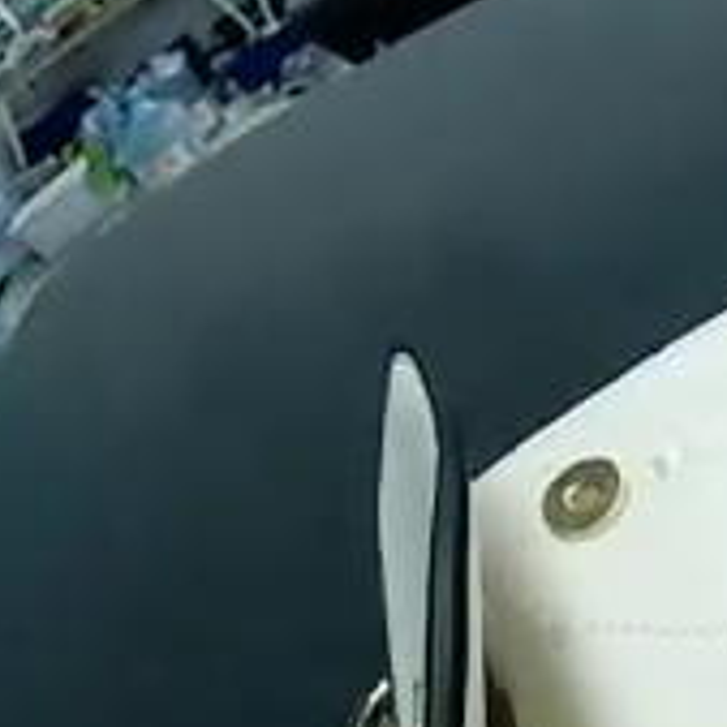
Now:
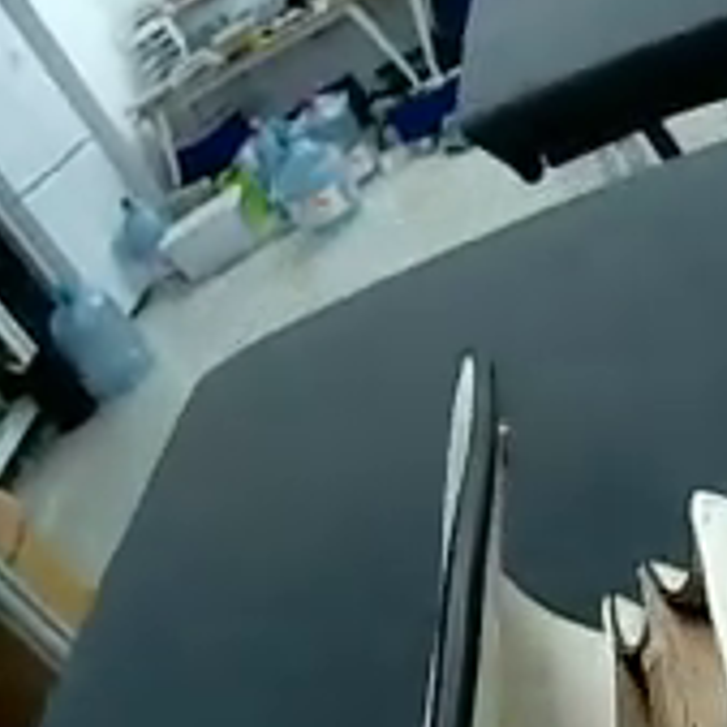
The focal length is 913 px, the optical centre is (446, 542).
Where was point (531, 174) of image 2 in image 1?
[364, 57]
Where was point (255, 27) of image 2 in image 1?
out of view
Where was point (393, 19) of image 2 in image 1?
out of view
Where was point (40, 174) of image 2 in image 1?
out of view
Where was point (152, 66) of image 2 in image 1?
out of view
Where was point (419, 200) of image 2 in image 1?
hidden
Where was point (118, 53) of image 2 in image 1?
out of view
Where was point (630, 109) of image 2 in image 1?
out of view
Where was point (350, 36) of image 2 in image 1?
out of view
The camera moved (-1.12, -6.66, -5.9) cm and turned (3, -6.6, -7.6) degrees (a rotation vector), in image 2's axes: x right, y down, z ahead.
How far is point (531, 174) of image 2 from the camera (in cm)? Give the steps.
In image 1: (364, 57)
Lens distortion: too large to triangulate
Depth by eye ≈ 103.5 cm
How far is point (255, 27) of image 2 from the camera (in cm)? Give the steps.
In image 1: out of view, so can't triangulate
Depth by eye ≈ 417.2 cm
